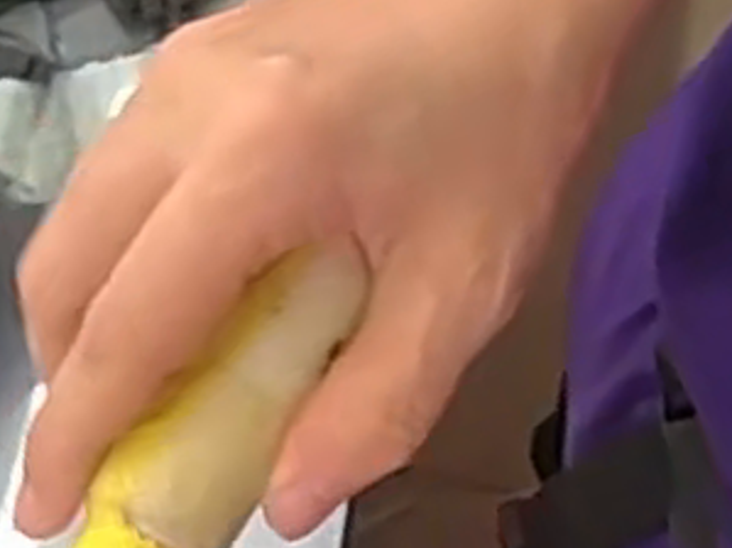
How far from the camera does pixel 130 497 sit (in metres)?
0.28

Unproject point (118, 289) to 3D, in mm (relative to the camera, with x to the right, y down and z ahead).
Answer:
(-39, 3, 265)

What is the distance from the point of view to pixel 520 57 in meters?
0.28

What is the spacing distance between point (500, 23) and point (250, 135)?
0.156 ft

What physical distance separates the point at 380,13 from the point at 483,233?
4.0 cm

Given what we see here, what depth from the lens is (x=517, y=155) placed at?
27.7 centimetres

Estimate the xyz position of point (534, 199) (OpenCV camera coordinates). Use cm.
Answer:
(2.8, -1.2, 28.0)

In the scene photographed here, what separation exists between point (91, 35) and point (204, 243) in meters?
0.29

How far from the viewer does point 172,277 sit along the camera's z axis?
0.26 m

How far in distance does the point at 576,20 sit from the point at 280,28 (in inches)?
1.96

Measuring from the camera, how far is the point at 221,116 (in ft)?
0.87

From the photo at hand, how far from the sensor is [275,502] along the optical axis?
0.28 meters

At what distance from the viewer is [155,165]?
0.890 feet

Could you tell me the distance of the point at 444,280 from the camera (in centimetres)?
27.7

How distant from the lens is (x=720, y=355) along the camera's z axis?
323 millimetres

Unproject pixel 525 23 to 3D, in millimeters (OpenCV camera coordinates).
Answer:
(26, -41, 277)

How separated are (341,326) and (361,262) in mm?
11
